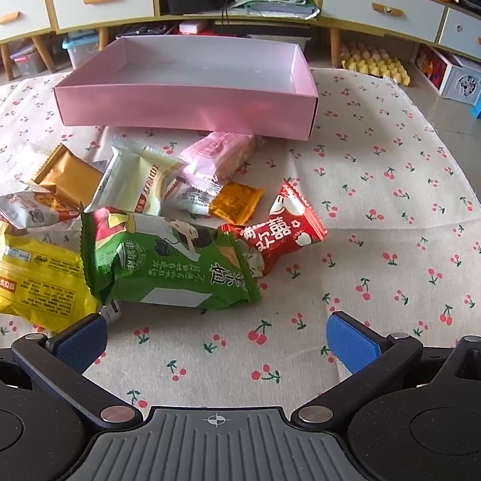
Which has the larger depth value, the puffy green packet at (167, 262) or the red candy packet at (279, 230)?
the red candy packet
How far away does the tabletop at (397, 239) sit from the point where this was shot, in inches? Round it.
10 inches
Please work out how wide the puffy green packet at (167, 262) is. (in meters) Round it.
0.05 meters
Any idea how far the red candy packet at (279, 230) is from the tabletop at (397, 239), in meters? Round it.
0.12 meters
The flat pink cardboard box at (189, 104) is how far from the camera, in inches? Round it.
11 inches
